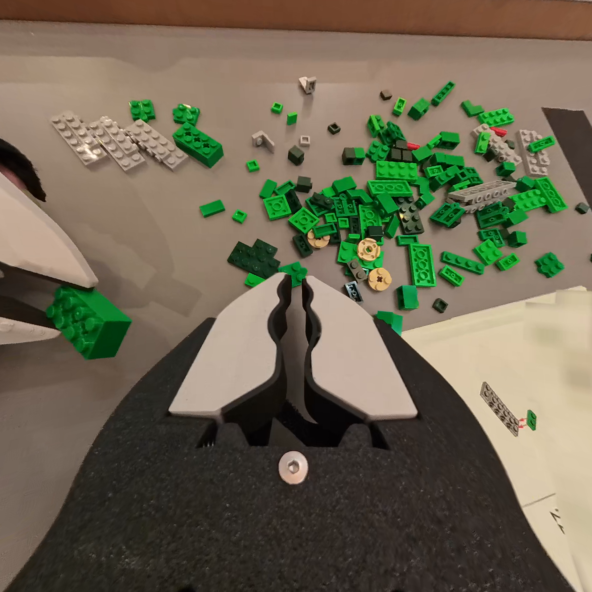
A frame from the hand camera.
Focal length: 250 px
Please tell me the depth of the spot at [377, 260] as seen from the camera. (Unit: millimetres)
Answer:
176
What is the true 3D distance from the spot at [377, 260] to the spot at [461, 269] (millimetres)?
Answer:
67
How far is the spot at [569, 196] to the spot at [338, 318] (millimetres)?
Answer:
270
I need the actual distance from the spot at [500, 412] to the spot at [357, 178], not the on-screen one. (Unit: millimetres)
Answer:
191
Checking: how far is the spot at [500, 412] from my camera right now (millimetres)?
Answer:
159
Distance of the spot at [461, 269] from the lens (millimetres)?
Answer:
186
